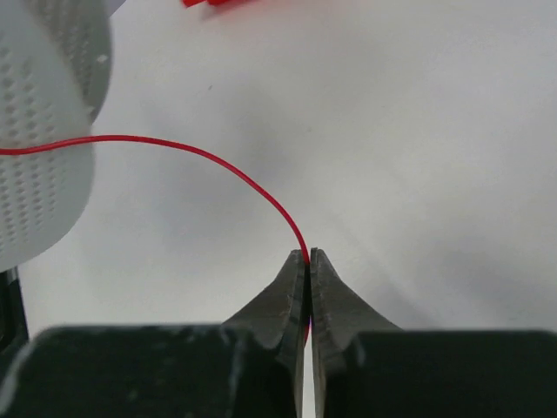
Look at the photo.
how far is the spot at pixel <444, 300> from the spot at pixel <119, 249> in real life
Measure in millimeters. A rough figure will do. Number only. 271
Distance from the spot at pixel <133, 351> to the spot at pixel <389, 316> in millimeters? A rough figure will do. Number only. 195
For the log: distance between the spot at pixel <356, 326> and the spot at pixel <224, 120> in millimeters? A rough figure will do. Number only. 293
